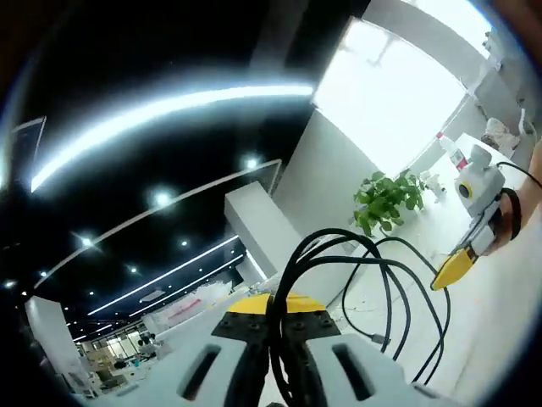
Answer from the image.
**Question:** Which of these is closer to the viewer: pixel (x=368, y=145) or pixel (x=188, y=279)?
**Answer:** pixel (x=368, y=145)

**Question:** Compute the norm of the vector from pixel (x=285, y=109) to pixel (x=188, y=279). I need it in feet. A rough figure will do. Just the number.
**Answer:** 18

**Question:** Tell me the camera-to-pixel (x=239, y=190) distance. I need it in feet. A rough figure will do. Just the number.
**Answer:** 11

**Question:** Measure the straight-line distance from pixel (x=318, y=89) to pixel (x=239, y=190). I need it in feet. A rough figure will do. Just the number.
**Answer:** 8

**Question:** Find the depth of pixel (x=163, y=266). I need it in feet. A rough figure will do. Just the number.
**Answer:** 13

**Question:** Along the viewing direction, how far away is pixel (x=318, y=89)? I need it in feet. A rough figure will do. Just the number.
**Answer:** 8

